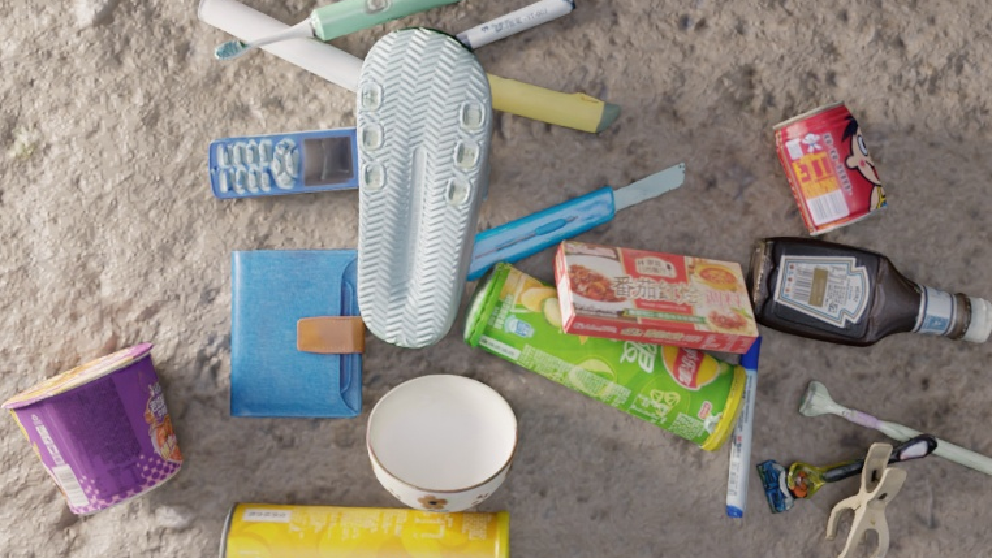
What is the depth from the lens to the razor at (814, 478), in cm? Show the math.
Edges: (766, 500), (932, 435)
Real size across the line of sight ~ 14.2 cm
Size in the image = sqrt((932 - 766)**2 + (500 - 435)**2) = 178 px
Focal length ~ 1190 px
Distance = focal length * real size / size in the image = 1190 * 14.2 / 178 = 94.9 cm
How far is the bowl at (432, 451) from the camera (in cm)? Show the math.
Edges: (365, 442), (518, 442)
Real size across the line of sight ~ 11.6 cm
Size in the image = 518 - 365 = 153 px
Distance = focal length * real size / size in the image = 1190 * 11.6 / 153 = 90.2 cm
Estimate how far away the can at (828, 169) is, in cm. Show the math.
Edges: (806, 112), (850, 225)
Real size across the line of sight ~ 9.6 cm
Size in the image = sqrt((850 - 806)**2 + (225 - 112)**2) = 121 px
Distance = focal length * real size / size in the image = 1190 * 9.6 / 121 = 94.4 cm
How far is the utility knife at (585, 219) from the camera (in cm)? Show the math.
Edges: (472, 258), (685, 165)
Real size across the line of sight ~ 18.6 cm
Size in the image = sqrt((685 - 472)**2 + (258 - 165)**2) = 232 px
Distance = focal length * real size / size in the image = 1190 * 18.6 / 232 = 95.4 cm
